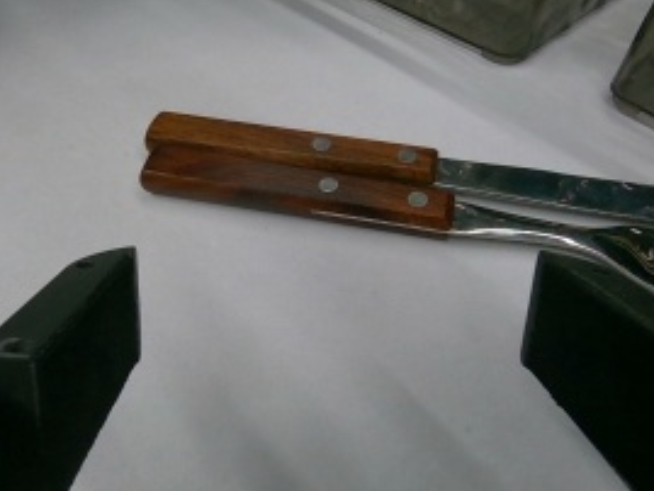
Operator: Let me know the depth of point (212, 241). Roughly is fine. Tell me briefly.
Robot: Point (212, 241) is at a depth of 16 cm.
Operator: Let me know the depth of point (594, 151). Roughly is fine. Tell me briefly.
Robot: Point (594, 151) is at a depth of 18 cm.
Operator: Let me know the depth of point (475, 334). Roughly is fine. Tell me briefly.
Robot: Point (475, 334) is at a depth of 14 cm.
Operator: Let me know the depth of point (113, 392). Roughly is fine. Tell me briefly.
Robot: Point (113, 392) is at a depth of 8 cm.
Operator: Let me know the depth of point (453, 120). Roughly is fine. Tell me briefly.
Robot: Point (453, 120) is at a depth of 19 cm.
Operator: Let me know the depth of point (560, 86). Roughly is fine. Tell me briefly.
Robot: Point (560, 86) is at a depth of 20 cm.
